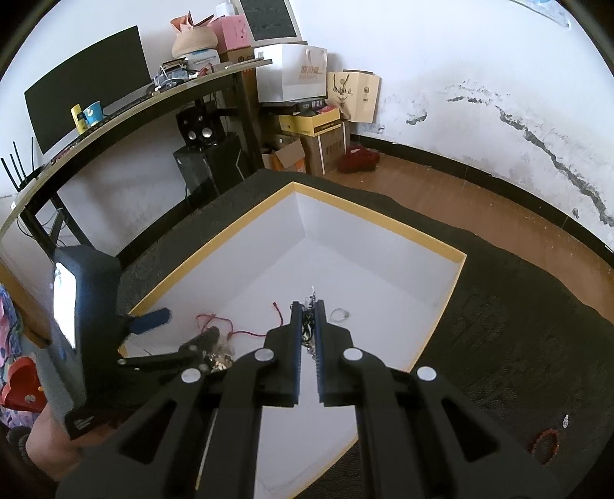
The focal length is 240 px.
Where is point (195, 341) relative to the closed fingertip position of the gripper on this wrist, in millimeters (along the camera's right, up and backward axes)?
(-98, -40, -44)

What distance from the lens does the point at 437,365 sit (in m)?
0.22

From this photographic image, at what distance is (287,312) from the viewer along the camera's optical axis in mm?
301

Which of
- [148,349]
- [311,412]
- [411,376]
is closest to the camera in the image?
[411,376]

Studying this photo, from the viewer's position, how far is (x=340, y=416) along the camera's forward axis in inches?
8.04

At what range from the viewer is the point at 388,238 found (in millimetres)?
253

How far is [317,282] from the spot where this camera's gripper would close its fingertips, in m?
0.20

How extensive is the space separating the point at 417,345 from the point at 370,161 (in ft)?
4.25

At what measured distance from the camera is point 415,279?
0.848 ft

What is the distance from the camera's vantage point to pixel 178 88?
503 mm

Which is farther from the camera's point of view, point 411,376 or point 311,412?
point 311,412

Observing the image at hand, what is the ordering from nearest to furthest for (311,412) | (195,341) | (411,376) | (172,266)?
1. (411,376)
2. (195,341)
3. (311,412)
4. (172,266)

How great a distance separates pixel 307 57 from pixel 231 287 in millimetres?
1252

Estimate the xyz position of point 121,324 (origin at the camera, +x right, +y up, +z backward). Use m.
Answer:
(-0.176, -0.069, -0.161)

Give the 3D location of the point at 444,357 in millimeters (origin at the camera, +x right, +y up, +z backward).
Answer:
(163, -127, -229)

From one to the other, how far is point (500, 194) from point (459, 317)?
1346mm

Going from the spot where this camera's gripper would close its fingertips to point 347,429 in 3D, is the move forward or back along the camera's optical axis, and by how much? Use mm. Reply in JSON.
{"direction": "forward", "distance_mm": 64}

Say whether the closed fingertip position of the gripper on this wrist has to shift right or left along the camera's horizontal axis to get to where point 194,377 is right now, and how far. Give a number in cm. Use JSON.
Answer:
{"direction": "left", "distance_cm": 4.0}

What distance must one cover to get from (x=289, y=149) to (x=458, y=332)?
1.10m

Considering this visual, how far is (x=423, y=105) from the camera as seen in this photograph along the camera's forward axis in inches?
42.65

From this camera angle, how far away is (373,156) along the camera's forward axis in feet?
4.39

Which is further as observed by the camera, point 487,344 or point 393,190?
point 393,190

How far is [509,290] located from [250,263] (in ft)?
1.31

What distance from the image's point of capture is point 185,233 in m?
0.45

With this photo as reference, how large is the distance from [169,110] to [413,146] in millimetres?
1382

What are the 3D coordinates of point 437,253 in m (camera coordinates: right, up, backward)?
(0.129, -0.002, -0.211)

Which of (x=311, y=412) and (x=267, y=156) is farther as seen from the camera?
(x=267, y=156)
